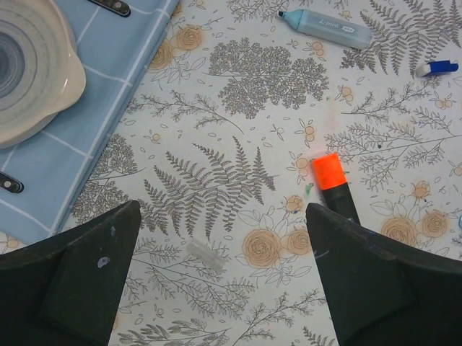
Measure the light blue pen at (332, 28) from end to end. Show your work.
Real size ≈ 10.3 cm
Edge pixels: (278, 13), (370, 40)
Apparent size = sqrt((370 - 278)^2 + (40 - 13)^2) = 96 px
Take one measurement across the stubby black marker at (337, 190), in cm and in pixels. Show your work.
Real size ≈ 2.6 cm
Edge pixels: (323, 196), (348, 187)
Apparent size = sqrt((348 - 323)^2 + (196 - 187)^2) = 27 px
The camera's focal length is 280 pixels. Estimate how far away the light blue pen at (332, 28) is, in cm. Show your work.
Distance from the camera = focal length * real size / apparent size = 280 * 10.3 / 96 = 30.0 cm
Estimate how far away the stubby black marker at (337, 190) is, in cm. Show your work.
Distance from the camera = focal length * real size / apparent size = 280 * 2.6 / 27 = 27.0 cm
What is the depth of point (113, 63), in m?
0.29
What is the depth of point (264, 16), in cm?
31.2
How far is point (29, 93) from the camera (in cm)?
28.4
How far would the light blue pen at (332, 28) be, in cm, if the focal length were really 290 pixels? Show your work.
Distance from the camera = focal length * real size / apparent size = 290 * 10.3 / 96 = 31.1 cm
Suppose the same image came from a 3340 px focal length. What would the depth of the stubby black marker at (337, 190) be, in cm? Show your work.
Distance from the camera = focal length * real size / apparent size = 3340 * 2.6 / 27 = 321.6 cm
